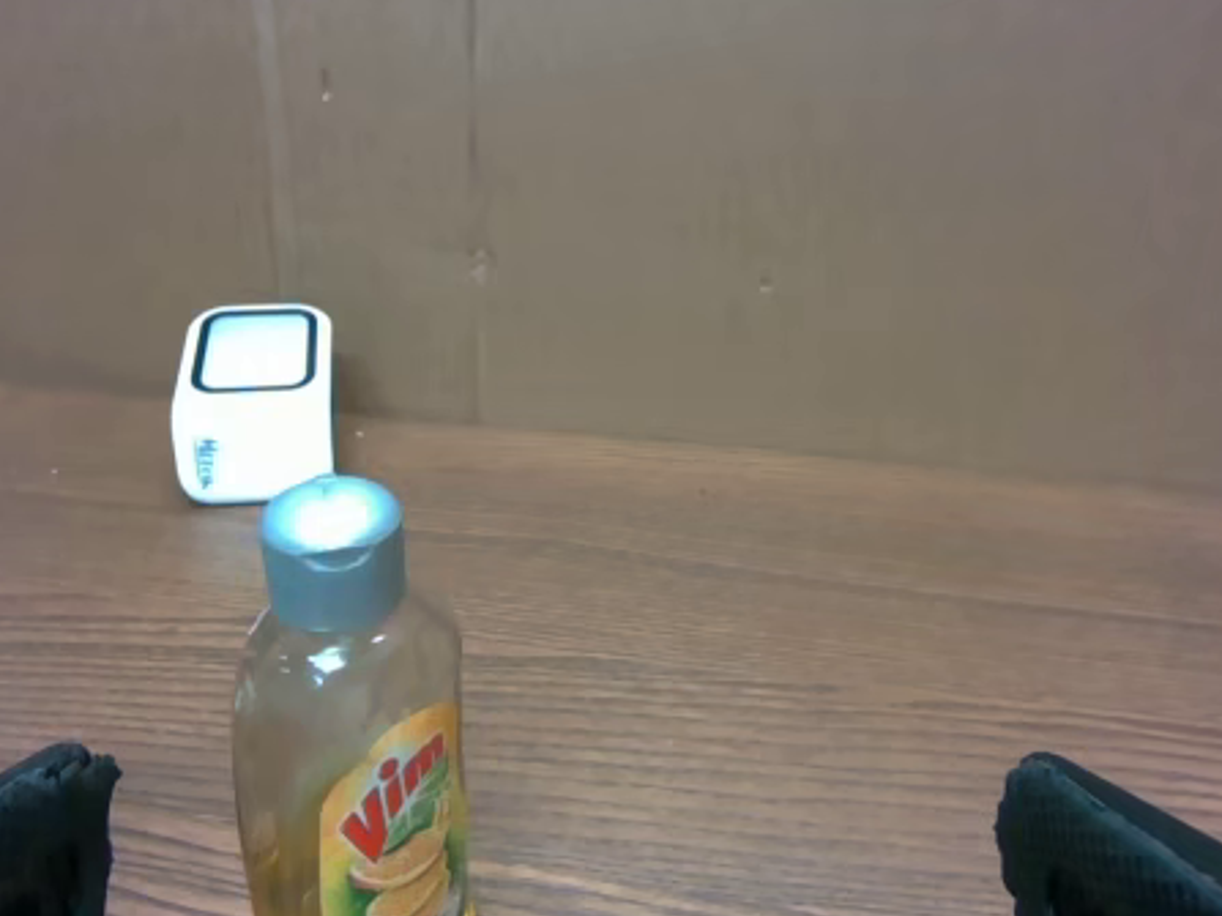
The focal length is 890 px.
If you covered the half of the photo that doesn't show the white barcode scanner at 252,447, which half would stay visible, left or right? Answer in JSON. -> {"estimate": "left"}
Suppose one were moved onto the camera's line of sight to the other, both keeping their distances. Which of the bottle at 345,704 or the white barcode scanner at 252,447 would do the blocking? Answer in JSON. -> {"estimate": "the bottle"}
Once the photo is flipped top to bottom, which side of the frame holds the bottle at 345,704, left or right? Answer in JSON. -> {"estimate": "left"}
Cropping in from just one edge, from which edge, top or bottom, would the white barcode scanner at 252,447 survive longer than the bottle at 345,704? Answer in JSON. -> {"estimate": "bottom"}
